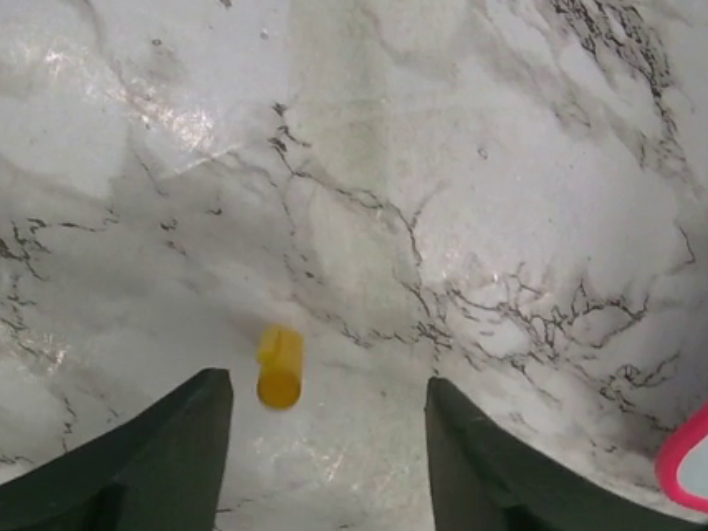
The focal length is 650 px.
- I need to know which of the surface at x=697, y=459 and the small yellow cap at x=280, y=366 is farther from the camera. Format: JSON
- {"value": "surface at x=697, y=459"}
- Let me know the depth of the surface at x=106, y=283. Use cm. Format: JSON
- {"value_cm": 18.4}
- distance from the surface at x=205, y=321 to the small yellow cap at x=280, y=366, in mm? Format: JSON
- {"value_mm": 31}
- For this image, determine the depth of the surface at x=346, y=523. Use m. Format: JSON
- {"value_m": 0.211}
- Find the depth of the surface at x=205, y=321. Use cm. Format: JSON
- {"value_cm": 19.2}
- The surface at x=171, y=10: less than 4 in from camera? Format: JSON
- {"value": false}
